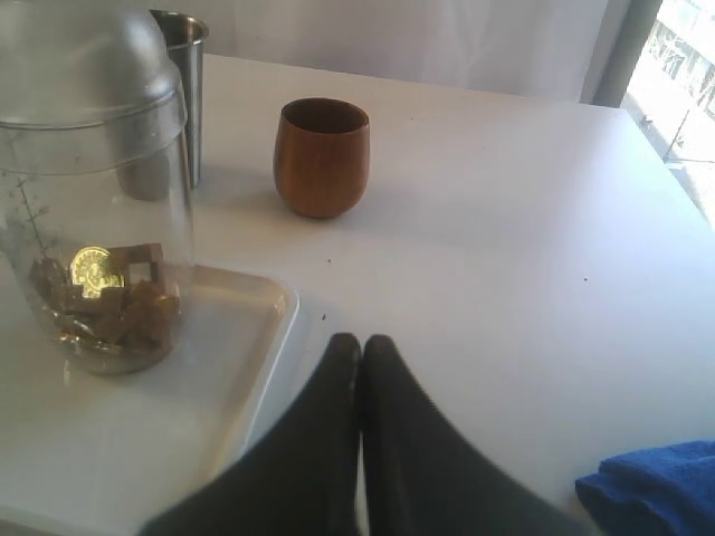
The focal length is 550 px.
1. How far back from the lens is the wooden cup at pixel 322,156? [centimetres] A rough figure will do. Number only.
40
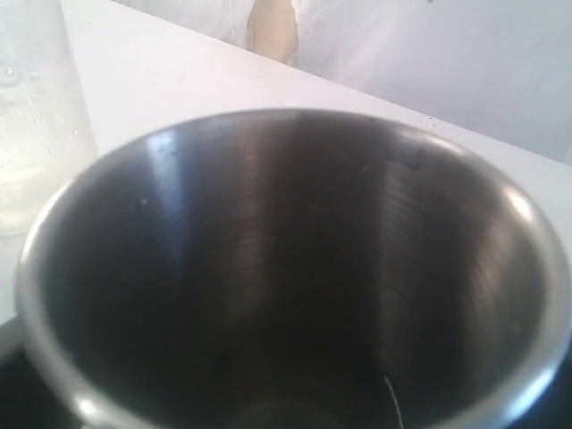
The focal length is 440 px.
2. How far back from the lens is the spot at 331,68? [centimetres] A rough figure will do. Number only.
54
